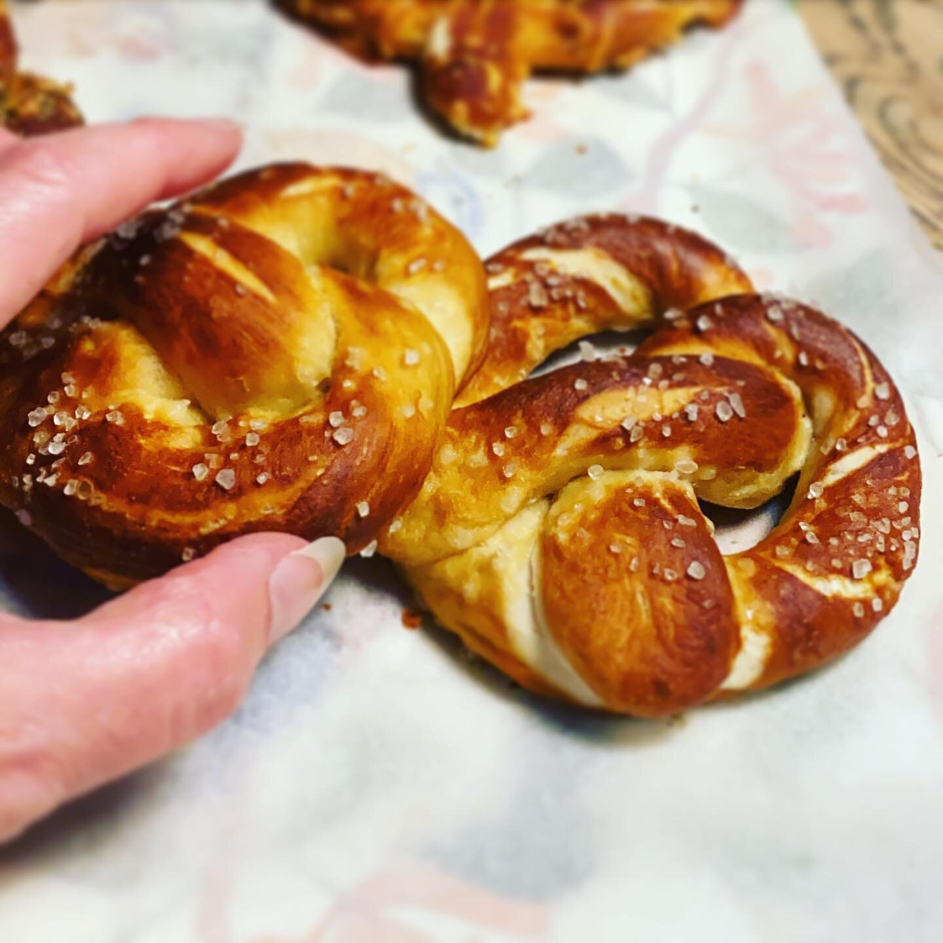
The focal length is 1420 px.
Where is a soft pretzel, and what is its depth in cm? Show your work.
Pixel: (638, 466)
Endpoints: (426, 481), (917, 477)
Span in pixels = √((917 − 426)² + (481 − 477)²) = 491 px
True span ≈ 9.5 cm
Depth = focal length × true span / span in pixels = 1420 × 9.5 / 491 = 27.5 cm
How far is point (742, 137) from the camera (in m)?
0.384
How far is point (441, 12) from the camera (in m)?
0.391
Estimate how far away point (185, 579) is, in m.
0.245
